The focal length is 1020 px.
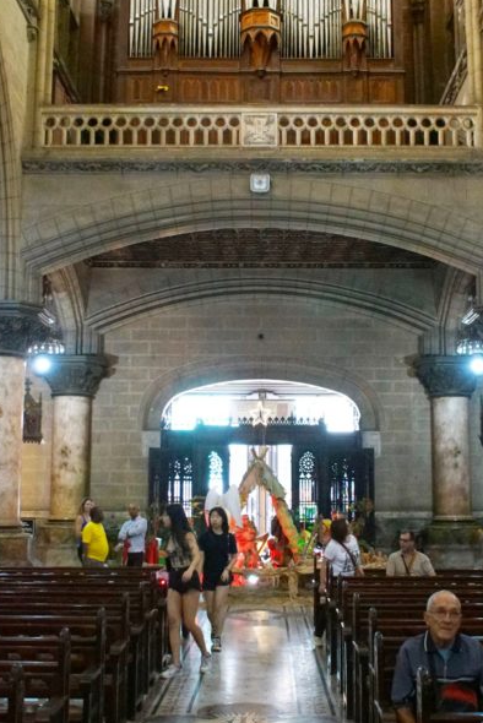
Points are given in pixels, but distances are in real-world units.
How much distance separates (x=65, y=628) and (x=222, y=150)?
1067 cm

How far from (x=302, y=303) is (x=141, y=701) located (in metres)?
13.8

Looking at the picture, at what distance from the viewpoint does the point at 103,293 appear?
2047 cm

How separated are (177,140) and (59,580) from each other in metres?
7.32

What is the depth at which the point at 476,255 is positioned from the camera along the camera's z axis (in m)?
14.6

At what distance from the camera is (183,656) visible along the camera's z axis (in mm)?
9961

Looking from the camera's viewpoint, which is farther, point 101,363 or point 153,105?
point 101,363

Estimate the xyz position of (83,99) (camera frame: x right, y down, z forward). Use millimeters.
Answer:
(-3304, -5502, 21474)

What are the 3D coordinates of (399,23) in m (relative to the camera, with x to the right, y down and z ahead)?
(2.88, -6.18, 18.44)

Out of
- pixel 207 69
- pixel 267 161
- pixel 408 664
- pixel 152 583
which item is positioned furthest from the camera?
pixel 207 69

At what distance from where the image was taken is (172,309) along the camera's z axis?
68.7 feet

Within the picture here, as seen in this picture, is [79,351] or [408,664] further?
[79,351]

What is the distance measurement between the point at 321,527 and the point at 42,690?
12.2m

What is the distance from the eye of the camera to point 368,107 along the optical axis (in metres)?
14.9

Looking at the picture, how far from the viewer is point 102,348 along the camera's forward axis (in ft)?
67.7

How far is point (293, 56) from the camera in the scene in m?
18.2

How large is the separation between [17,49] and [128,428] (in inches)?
327

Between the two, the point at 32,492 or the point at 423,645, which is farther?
the point at 32,492

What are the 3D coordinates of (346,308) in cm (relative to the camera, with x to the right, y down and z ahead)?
(216, -110, 2081)

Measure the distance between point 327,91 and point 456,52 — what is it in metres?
3.23

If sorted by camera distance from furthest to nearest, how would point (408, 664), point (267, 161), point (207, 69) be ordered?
point (207, 69)
point (267, 161)
point (408, 664)

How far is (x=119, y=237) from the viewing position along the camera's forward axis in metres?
14.9

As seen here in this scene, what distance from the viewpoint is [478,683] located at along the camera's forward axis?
4234 millimetres
